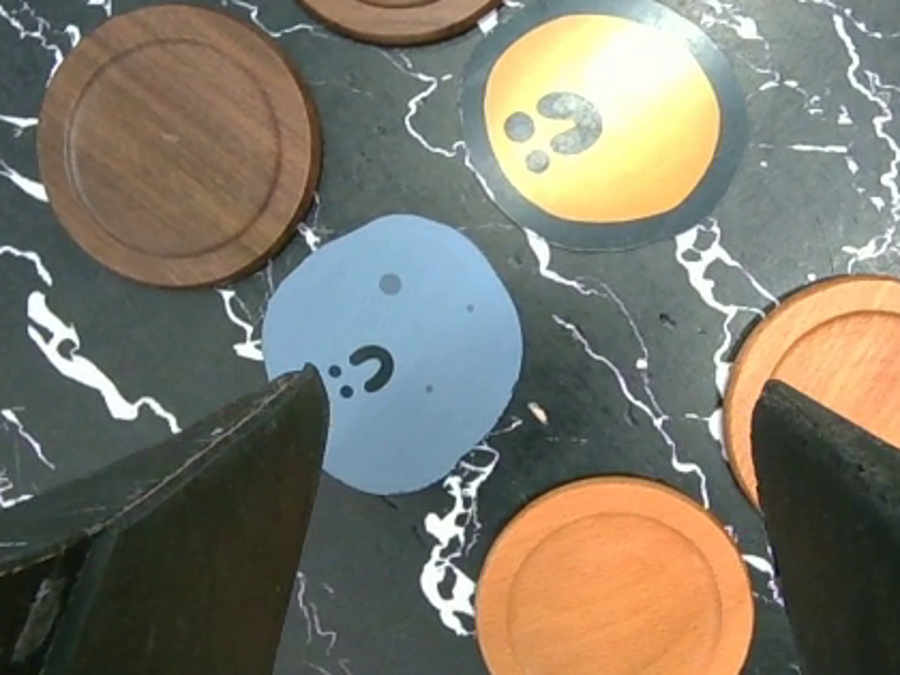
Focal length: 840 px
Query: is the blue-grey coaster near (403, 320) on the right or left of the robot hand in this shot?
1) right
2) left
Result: 2) left
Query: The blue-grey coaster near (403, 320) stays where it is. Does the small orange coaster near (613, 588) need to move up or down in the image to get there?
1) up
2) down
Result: 1) up
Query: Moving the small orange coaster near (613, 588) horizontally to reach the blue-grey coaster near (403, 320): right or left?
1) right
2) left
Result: 2) left
